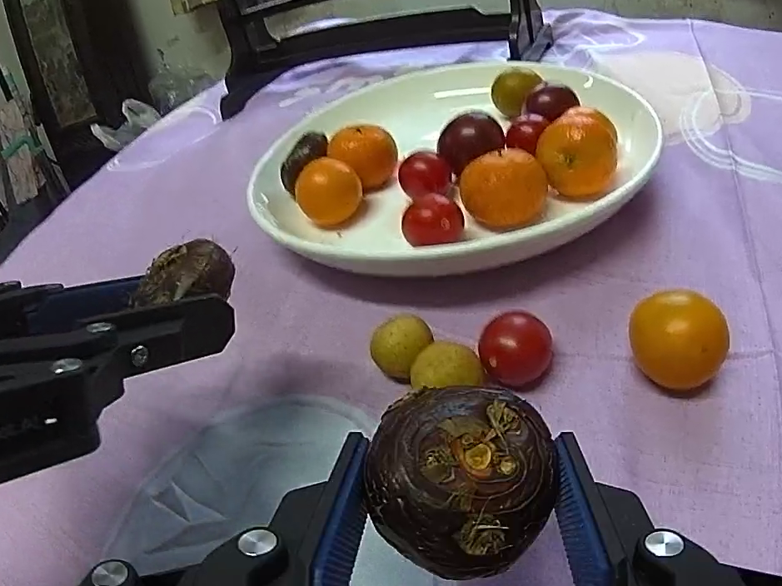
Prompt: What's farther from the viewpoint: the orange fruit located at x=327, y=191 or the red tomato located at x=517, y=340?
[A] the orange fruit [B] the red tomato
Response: A

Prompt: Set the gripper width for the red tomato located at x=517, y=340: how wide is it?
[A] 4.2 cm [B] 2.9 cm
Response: B

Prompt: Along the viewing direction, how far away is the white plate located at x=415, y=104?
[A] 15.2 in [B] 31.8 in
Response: A

